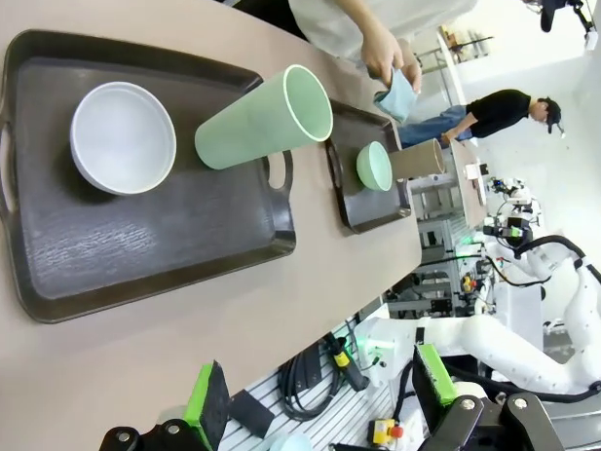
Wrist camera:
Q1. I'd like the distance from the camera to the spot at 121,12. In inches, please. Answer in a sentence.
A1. The range from the camera to the spot at 121,12 is 14.2 inches.

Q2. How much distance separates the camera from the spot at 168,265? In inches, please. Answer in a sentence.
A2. The z-distance from the camera to the spot at 168,265 is 15.8 inches.

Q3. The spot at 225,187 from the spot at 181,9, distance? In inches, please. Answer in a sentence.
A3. The distance separating the spot at 225,187 and the spot at 181,9 is roughly 11.6 inches.

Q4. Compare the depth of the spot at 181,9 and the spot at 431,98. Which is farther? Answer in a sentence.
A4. Depth comparison of the spot at 181,9 and the spot at 431,98: the farther is the spot at 431,98.

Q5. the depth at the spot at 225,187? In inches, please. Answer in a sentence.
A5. The distance between the camera and the spot at 225,187 comes out to 20.3 inches.

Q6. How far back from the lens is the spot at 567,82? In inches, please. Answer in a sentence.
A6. The distance from the camera to the spot at 567,82 is 124.8 inches.

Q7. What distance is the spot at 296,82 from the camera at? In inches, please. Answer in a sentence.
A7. From where the picture was taken, the spot at 296,82 is about 16.1 inches away.

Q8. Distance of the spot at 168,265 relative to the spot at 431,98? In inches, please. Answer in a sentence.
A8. In the real scene, the spot at 431,98 and the spot at 168,265 are separated by 147.5 inches, point to point.

